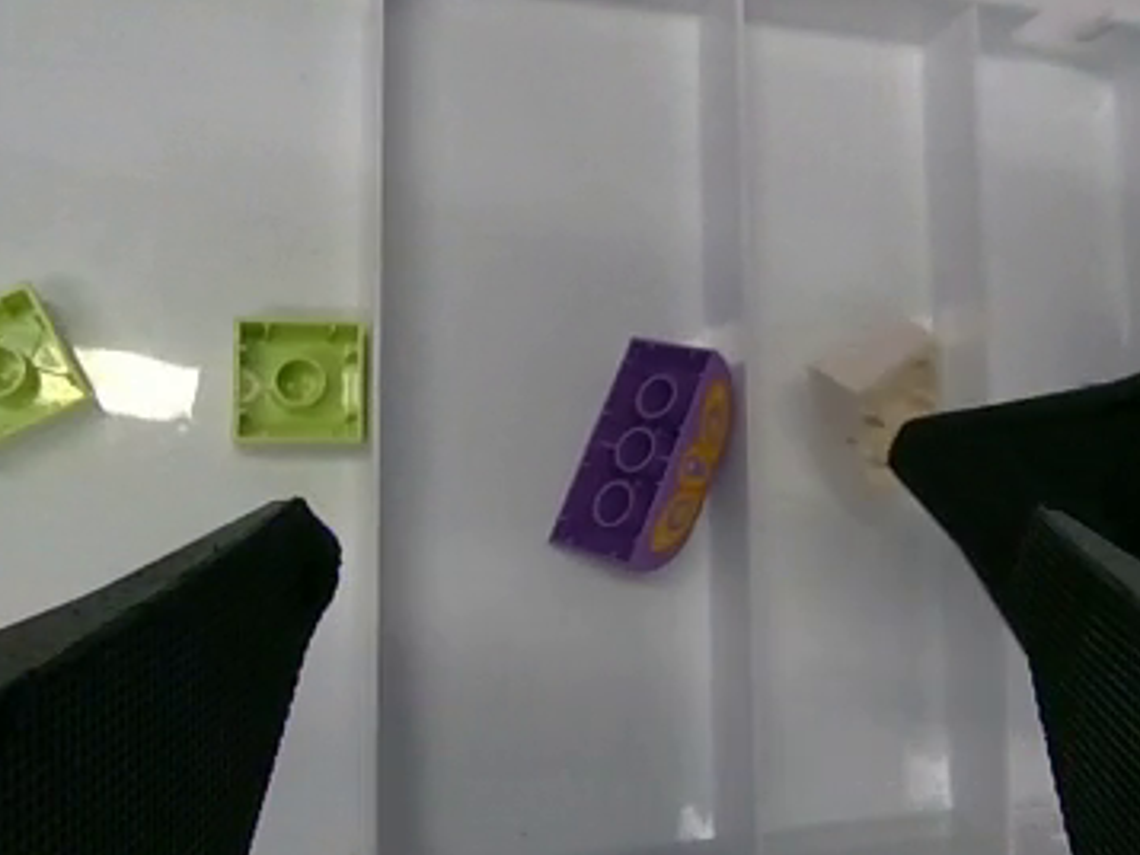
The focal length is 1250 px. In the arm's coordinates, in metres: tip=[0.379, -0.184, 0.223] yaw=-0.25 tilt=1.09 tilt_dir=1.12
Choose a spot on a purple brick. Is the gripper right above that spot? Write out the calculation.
Purple brick: pixel (646, 445)
Where the gripper would land: (413, 563)
Offset right in the image ≈ 0.059 m
Offset up in the image ≈ 0.035 m
Image right, in the arm's axes = (cos(yaw), sin(yaw)) = (cos(-0.25), sin(-0.25)) = (0.969, -0.247)
Image up, in the arm's axes = (-sin(yaw), cos(yaw)) = (0.247, 0.969)
Move = offset right × image right + offset up × image up = 0.059 × (0.969, -0.247) + 0.035 × (0.247, 0.969) = (0.066, 0.019) m
Goal = tip + move = (0.379, -0.184) + (0.066, 0.019) = (0.445, -0.165) m
Length of the move = √(0.066² + 0.019²) = 0.069 m
Lined up (within 0.02 m)? 0.069 ≥ 0.02, so no
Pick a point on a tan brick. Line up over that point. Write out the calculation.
Tan brick: pixel (873, 390)
Where the gripper would land: (413, 563)
Offset right in the image ≈ 0.129 m
Offset up in the image ≈ 0.055 m
Image right, in the arm's axes = (cos(yaw), sin(yaw)) = (cos(-0.25), sin(-0.25)) = (0.969, -0.247)
Image up, in the arm's axes = (-sin(yaw), cos(yaw)) = (0.247, 0.969)
Move = offset right × image right + offset up × image up = 0.129 × (0.969, -0.247) + 0.055 × (0.247, 0.969) = (0.139, 0.021) m
Goal = tip + move = (0.379, -0.184) + (0.139, 0.021) = (0.518, -0.163) m
Length of the move = √(0.139² + 0.021²) = 0.141 m
Lined up before moving (within 0.02 m)? 0.141 ≥ 0.02, so no
